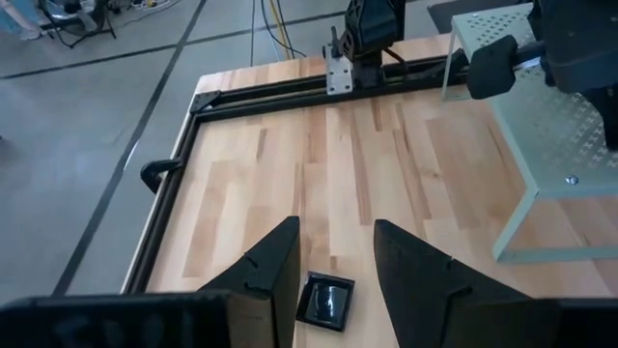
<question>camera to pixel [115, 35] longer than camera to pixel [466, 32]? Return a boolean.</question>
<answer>true</answer>
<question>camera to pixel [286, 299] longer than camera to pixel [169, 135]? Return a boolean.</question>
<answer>false</answer>
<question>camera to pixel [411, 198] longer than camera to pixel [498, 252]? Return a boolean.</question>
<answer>true</answer>
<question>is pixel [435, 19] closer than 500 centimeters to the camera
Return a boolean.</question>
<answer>true</answer>
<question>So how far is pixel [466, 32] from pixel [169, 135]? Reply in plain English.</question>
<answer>Roughly 203.8 centimeters in a straight line.</answer>
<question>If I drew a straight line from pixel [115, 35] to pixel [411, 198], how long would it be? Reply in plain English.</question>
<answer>Approximately 402.4 centimeters.</answer>
